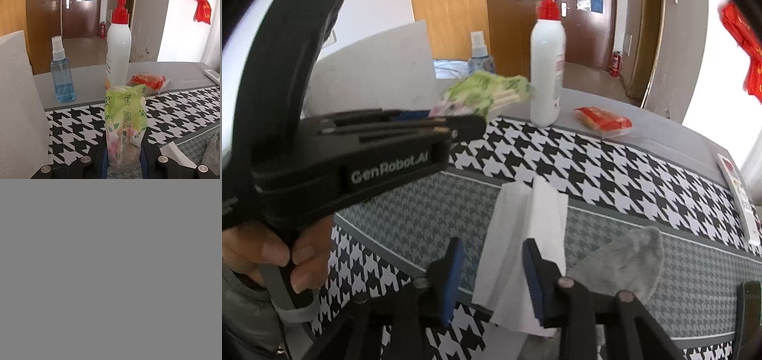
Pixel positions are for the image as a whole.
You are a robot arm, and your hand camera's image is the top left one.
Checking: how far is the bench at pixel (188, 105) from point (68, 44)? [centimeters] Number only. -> 315.6
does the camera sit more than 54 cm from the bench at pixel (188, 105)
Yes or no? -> No
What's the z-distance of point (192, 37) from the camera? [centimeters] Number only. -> 122.2
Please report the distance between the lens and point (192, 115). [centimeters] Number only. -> 23.6
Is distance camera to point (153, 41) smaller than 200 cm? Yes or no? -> Yes
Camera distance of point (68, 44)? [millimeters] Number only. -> 2970
